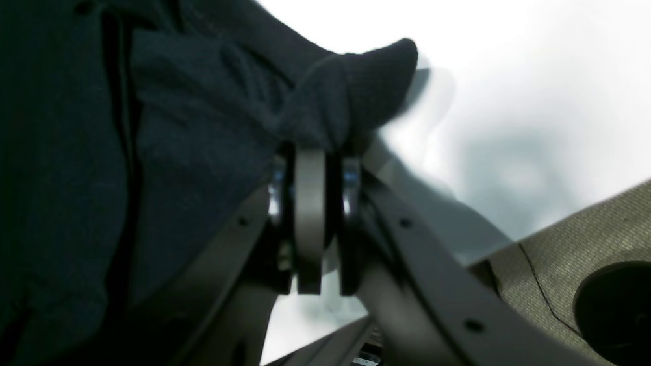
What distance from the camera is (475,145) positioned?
0.428 ft

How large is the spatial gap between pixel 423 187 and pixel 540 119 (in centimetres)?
4.5

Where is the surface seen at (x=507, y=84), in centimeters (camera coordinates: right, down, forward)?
(6.3, -3.4, 12.4)

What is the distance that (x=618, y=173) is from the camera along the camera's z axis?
0.11m

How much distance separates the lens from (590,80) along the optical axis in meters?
0.12

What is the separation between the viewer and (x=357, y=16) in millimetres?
144

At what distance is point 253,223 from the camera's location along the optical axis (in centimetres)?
8.5

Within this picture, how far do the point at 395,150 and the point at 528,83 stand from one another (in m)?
0.05

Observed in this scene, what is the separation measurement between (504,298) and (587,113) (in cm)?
77.8

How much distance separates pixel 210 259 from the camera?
0.07m

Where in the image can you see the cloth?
(323, 106)

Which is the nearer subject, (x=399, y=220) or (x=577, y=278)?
(x=399, y=220)

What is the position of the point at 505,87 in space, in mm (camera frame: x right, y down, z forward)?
(62, -33, 125)

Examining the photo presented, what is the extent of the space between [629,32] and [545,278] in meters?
0.77

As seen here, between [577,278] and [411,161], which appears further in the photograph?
[577,278]

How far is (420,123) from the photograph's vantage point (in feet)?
0.45

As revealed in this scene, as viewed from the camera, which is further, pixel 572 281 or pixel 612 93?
pixel 572 281

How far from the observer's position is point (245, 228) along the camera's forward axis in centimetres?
8.3
